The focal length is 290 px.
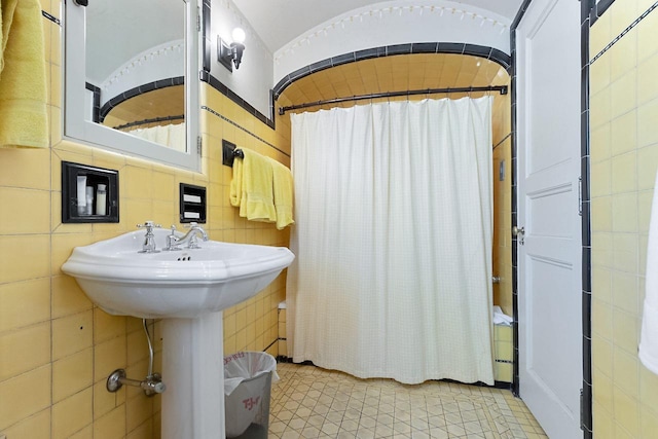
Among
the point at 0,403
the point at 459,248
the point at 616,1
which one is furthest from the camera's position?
the point at 459,248

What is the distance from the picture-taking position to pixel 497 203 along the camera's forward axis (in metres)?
1.85

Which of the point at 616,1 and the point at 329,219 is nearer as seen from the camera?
the point at 616,1

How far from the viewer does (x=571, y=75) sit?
1105mm

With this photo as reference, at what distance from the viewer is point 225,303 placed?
735 mm

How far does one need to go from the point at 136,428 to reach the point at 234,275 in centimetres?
82

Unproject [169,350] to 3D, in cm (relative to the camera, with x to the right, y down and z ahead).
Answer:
(-49, 40, 89)

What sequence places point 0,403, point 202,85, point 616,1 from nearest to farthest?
point 0,403 → point 616,1 → point 202,85

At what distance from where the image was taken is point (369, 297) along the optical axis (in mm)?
1738

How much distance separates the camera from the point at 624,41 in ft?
2.70

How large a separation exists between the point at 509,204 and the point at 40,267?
1974 mm

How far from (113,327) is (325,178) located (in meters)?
1.28

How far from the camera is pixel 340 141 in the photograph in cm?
182

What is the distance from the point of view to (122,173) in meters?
0.95

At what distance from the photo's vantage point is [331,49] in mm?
1922

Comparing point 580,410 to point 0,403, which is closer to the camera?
point 0,403

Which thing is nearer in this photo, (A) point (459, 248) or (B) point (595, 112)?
(B) point (595, 112)

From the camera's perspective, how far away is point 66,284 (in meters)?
0.79

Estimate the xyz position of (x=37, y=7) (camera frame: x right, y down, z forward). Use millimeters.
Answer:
(-618, -449, 621)

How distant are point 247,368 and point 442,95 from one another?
7.22 ft

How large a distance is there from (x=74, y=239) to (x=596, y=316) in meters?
1.60

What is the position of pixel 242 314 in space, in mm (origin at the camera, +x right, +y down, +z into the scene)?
(-455, 495, 1533)

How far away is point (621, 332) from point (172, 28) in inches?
75.4
